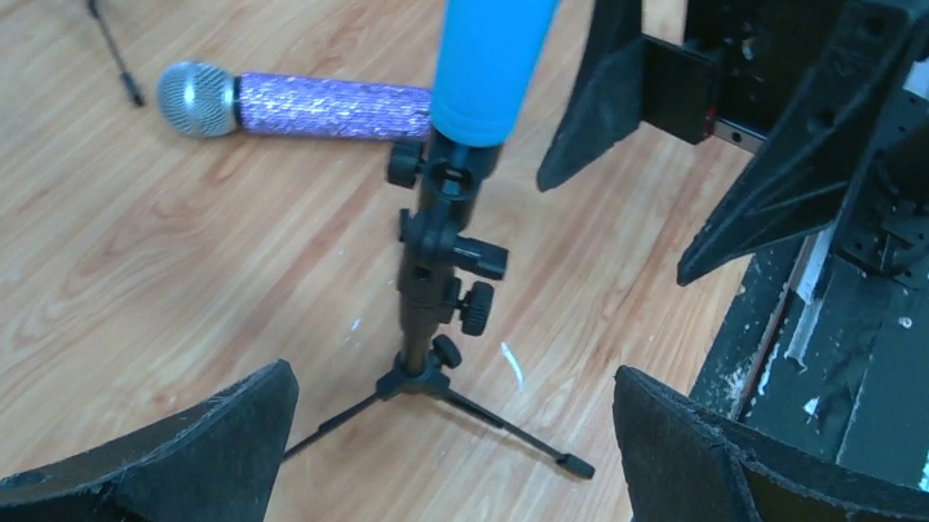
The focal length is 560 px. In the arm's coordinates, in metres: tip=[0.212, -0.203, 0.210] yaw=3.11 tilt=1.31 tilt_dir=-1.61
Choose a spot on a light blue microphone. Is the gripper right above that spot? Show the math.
Light blue microphone: pixel (492, 25)
Going straight down, the gripper lands at: (427, 479)
Error right in the image ≈ 0.009 m
Error up in the image ≈ 0.100 m
Image right, in the arm's axes = (cos(yaw), sin(yaw)) = (cos(3.11), sin(3.11)) = (-1.000, 0.032)
Image up, in the arm's axes = (-sin(yaw), cos(yaw)) = (-0.032, -1.000)
Move = error right * image right + error up * image up = 0.009 * (-1.000, 0.032) + 0.100 * (-0.032, -1.000) = (-0.012, -0.100) m
Goal = tip + move = (0.212, -0.203) + (-0.012, -0.100) = (0.200, -0.303) m
Distance to move = sqrt((-0.012)^2 + (-0.100)^2) = 0.101 m
Lined up (within 0.02 m)? 0.101 >= 0.02, so no
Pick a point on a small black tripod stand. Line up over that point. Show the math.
Small black tripod stand: pixel (455, 167)
Going straight down, the gripper lands at: (427, 479)
Error right in the image ≈ 0.001 m
Error up in the image ≈ 0.080 m
Image right, in the arm's axes = (cos(yaw), sin(yaw)) = (cos(3.11), sin(3.11)) = (-1.000, 0.032)
Image up, in the arm's axes = (-sin(yaw), cos(yaw)) = (-0.032, -1.000)
Move = error right * image right + error up * image up = 0.001 * (-1.000, 0.032) + 0.080 * (-0.032, -1.000) = (-0.004, -0.080) m
Goal = tip + move = (0.212, -0.203) + (-0.004, -0.080) = (0.208, -0.283) m
Distance to move = sqrt((-0.004)^2 + (-0.080)^2) = 0.080 m
Already lined up (within 0.02 m)? 0.080 >= 0.02, so no
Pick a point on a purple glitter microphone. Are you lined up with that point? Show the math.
Purple glitter microphone: pixel (215, 102)
Going straight down, the gripper lands at: (427, 479)
Error right in the image ≈ -0.152 m
Error up in the image ≈ 0.234 m
Image right, in the arm's axes = (cos(yaw), sin(yaw)) = (cos(3.11), sin(3.11)) = (-1.000, 0.032)
Image up, in the arm's axes = (-sin(yaw), cos(yaw)) = (-0.032, -1.000)
Move = error right * image right + error up * image up = -0.152 * (-1.000, 0.032) + 0.234 * (-0.032, -1.000) = (0.145, -0.239) m
Goal = tip + move = (0.212, -0.203) + (0.145, -0.239) = (0.357, -0.442) m
Distance to move = sqrt(0.145^2 + (-0.239)^2) = 0.280 m
Lined up (within 0.02 m)? 0.280 >= 0.02, so no
